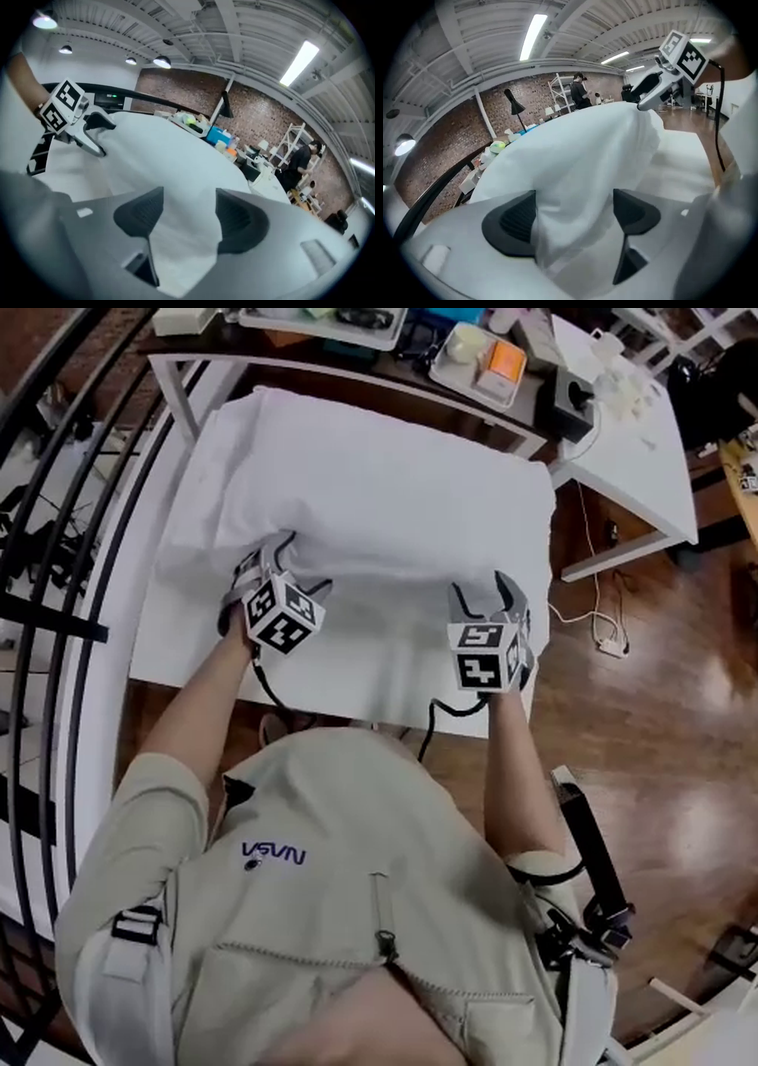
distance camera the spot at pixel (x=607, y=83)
~4.20 m
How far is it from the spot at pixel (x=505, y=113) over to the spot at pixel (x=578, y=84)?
~2.07 m
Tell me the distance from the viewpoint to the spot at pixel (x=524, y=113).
~2.35 m
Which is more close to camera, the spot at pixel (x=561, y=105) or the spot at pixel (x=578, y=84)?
the spot at pixel (x=578, y=84)
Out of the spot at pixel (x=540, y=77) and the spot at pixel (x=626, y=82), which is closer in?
the spot at pixel (x=540, y=77)
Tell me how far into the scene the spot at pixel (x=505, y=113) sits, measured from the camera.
~2.04 m
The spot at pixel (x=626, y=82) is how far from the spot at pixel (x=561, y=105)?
~5.41 m
